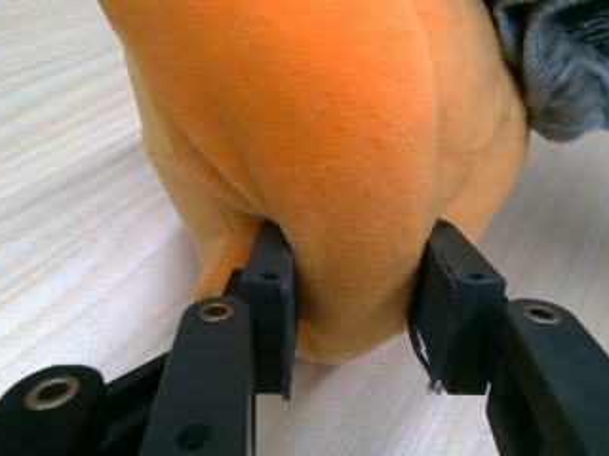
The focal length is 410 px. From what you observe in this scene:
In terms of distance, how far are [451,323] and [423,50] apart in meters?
0.05

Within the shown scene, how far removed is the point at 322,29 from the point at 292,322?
61 millimetres

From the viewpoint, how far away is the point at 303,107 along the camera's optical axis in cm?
7.4

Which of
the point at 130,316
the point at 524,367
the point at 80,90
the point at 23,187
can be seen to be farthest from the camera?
the point at 80,90

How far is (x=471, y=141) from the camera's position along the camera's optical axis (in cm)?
10.7

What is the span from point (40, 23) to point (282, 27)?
211 millimetres

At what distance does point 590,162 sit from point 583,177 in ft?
0.07

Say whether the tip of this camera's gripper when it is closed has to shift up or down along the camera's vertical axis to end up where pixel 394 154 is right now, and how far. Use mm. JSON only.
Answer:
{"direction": "up", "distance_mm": 21}

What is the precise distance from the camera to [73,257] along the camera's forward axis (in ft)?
0.49

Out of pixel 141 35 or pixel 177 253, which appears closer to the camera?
pixel 141 35

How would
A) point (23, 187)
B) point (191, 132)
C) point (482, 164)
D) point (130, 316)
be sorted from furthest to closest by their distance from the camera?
1. point (23, 187)
2. point (130, 316)
3. point (482, 164)
4. point (191, 132)

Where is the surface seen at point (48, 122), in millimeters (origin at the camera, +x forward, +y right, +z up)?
(186, -113, 47)

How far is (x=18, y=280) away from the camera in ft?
0.46

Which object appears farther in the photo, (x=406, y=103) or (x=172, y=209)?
(x=172, y=209)

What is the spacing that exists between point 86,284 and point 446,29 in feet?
0.45

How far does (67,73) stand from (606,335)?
0.914 feet

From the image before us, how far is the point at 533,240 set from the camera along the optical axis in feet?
0.65

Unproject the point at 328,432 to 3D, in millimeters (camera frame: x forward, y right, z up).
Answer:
(129, 8, -64)

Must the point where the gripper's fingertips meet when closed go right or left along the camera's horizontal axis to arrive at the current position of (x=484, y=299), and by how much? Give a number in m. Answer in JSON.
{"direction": "right", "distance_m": 0.019}

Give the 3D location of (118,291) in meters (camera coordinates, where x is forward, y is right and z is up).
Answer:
(0.144, -0.064, -0.022)

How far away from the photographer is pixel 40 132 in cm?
18.2

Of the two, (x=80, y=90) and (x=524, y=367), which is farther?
(x=80, y=90)

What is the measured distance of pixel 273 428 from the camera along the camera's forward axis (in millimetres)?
126

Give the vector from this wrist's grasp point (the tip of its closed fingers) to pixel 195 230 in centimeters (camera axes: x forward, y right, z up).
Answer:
(0.4, -4.4, 0.7)

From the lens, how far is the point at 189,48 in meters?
0.08

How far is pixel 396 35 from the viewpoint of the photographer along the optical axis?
75 mm

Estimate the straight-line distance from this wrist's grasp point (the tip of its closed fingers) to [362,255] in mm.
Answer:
29
